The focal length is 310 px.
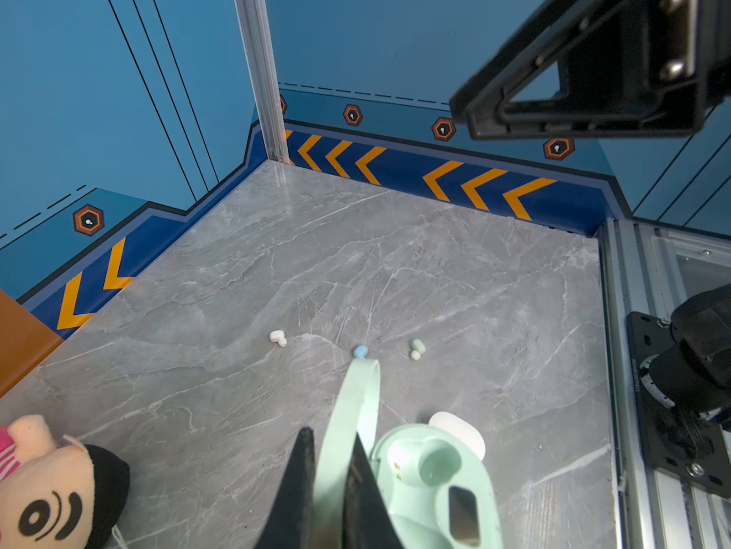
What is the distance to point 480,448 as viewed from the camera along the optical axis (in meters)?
0.343

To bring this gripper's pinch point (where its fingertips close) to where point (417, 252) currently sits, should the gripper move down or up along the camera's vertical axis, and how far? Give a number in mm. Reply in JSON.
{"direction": "up", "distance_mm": 86}

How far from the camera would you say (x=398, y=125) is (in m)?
0.650

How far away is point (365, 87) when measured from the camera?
2.050 feet

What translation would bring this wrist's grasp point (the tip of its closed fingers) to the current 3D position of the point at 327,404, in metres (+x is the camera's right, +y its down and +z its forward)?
(-0.037, 0.103, 0.290)

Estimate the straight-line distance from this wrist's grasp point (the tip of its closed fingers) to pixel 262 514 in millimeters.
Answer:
300

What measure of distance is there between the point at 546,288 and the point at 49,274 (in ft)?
2.459

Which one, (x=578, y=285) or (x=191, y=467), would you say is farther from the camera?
(x=578, y=285)

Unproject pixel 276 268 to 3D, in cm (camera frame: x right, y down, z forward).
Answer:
(-15.8, -1.0, 52.3)

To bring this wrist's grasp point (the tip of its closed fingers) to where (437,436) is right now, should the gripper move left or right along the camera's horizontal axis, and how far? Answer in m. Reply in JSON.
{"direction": "right", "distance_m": 0.038}

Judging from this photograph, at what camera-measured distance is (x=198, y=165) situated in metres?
0.596

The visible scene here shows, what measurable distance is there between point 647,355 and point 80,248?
0.810 meters

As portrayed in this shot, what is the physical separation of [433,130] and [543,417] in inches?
19.52

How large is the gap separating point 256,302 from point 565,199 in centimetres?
59.5

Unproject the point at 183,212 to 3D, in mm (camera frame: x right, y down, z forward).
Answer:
(-377, -120, 590)

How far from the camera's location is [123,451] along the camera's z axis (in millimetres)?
335

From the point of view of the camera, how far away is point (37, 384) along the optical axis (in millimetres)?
375

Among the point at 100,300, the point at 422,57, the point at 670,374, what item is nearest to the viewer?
the point at 670,374

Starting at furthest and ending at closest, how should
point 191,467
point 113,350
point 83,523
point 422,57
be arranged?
1. point 422,57
2. point 113,350
3. point 191,467
4. point 83,523

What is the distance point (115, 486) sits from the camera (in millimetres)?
274

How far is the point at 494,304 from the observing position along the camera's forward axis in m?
0.490

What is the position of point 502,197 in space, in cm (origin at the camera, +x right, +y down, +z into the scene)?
(27.7, -15.0, 67.2)

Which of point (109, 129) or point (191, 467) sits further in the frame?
point (109, 129)

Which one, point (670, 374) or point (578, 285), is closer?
point (670, 374)

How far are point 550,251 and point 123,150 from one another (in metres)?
0.728

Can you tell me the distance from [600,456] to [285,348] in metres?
0.380

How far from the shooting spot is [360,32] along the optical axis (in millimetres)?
564
